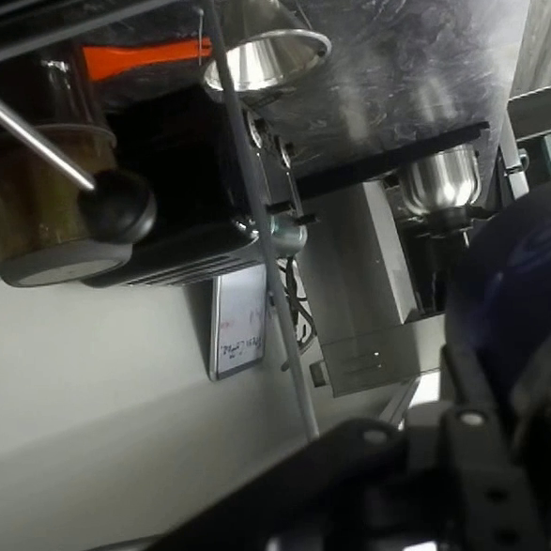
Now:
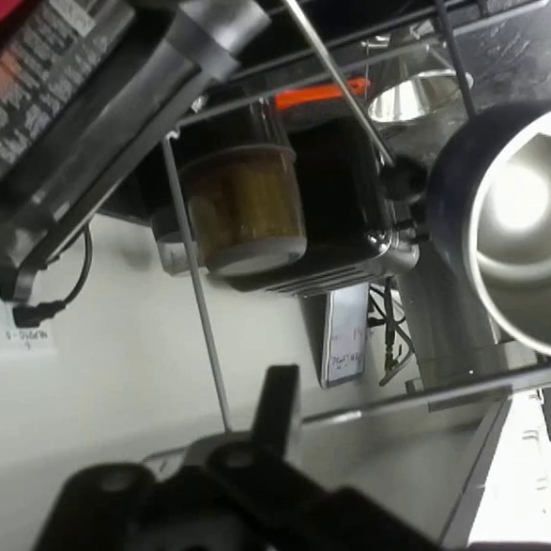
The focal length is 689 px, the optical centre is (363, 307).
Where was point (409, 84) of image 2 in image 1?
[256, 47]
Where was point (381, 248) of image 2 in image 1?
[253, 234]
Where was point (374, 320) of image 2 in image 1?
[276, 299]
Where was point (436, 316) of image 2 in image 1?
[341, 296]
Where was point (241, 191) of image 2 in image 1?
[40, 183]
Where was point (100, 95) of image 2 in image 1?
out of view
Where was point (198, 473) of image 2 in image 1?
on the gripper
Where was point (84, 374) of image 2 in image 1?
out of view
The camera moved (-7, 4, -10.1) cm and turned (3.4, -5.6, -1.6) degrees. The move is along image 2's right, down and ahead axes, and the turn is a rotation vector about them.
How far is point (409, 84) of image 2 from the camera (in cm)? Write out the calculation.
Same point in image 1: (256, 47)
Lens distortion: small
Corrected for the turn = (256, 47) rotated by (-3.4, 5.6, 1.6) degrees = (332, 93)
Disparity in x = 332 - 409 = -77 px
Pixels from centre = 332 - 363 = -31 px
Depth = (focal length · move right - pixels from centre · move ahead) / disparity = (689 · (-7) - (-31) · (-10.1)) / (-77) = (-4823 - 313.1) / (-77) = -5136.1 / (-77) = 66.7 cm
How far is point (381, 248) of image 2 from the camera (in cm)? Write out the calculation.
Same point in image 1: (253, 234)
Lens distortion: small
Corrected for the turn = (253, 234) rotated by (-3.4, 5.6, 1.6) degrees = (323, 274)
Disparity in x = 323 - 381 = -58 px
Pixels from centre = 323 - 363 = -40 px
Depth = (focal length · move right - pixels from centre · move ahead) / disparity = (689 · (-7) - (-40) · (-10.1)) / (-58) = (-4823 - 404) / (-58) = -5227 / (-58) = 90.1 cm
